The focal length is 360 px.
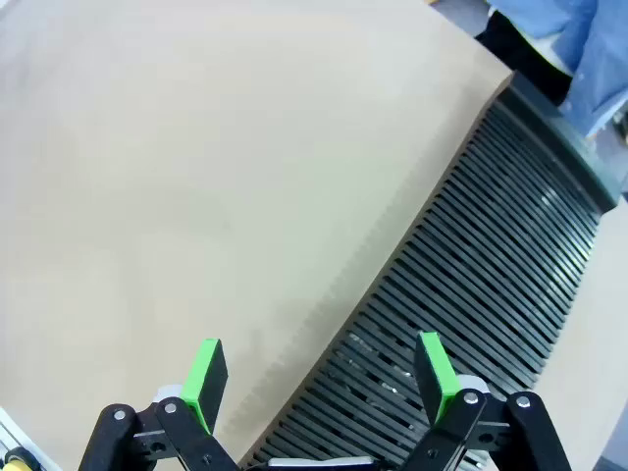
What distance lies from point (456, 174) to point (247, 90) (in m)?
0.185

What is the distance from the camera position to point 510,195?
0.273m

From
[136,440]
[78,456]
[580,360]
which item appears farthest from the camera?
[580,360]

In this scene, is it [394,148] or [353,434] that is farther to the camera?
[394,148]

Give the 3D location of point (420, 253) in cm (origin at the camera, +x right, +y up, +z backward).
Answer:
(7.8, -0.8, -25.5)

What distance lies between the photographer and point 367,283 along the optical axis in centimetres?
26.8

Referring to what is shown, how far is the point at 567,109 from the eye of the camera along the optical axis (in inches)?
12.96

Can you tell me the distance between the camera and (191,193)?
257mm

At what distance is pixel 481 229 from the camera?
264 mm

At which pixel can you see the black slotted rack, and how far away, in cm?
(490,255), 26.1 cm

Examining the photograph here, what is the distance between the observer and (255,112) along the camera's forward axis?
0.897ft

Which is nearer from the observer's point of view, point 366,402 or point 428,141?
point 366,402

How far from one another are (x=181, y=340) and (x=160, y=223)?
88mm

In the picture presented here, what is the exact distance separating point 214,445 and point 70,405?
243 mm

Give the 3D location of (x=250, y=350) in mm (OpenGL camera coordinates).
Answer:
(-47, -79, -248)

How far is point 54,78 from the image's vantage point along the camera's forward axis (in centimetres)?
25.0

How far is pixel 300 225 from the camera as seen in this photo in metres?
0.266

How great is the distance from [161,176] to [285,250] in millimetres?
113
